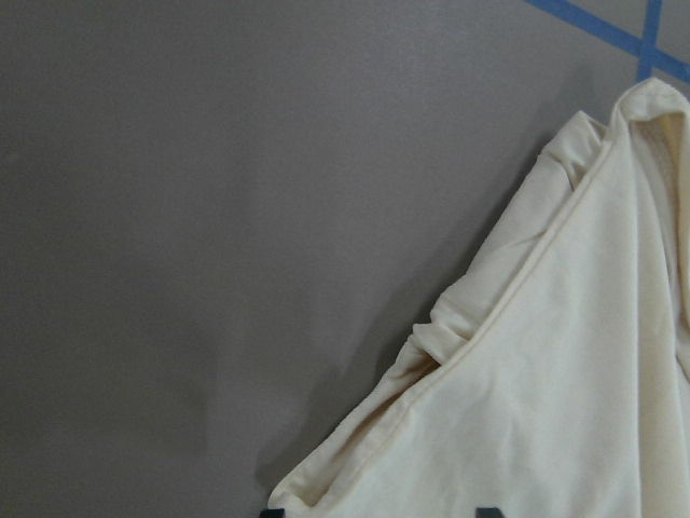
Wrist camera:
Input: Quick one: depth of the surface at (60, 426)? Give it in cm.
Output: Approximately 16.8 centimeters.
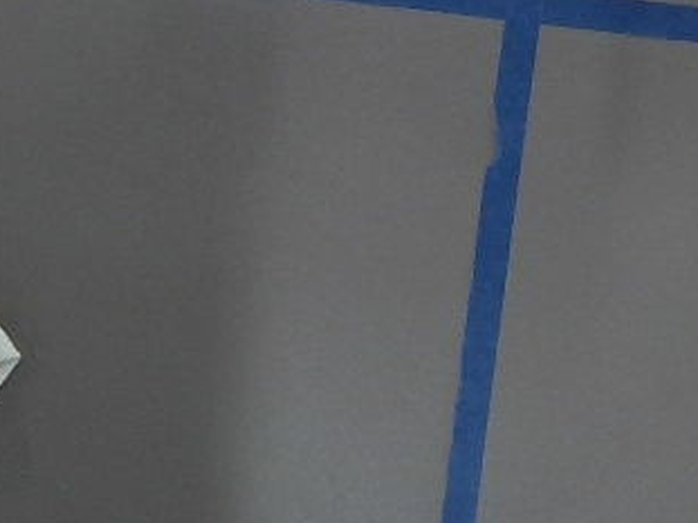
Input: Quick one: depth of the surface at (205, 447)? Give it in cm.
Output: Approximately 30.3 centimeters.
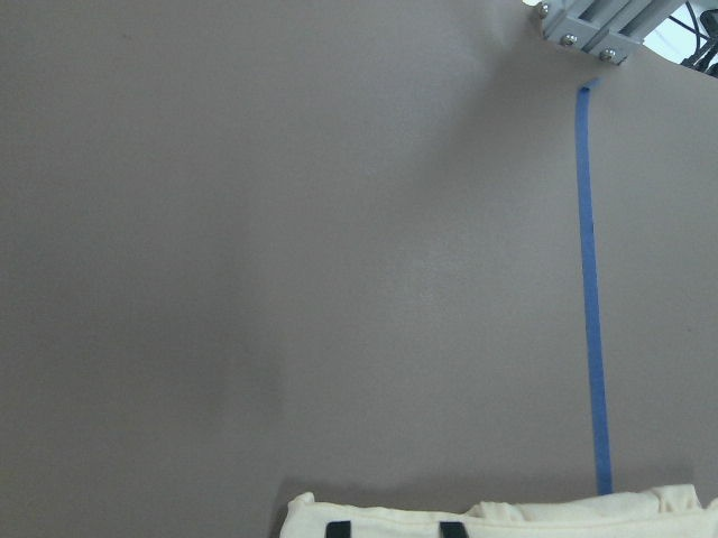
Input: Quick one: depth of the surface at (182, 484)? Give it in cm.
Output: Approximately 21.3 centimeters.
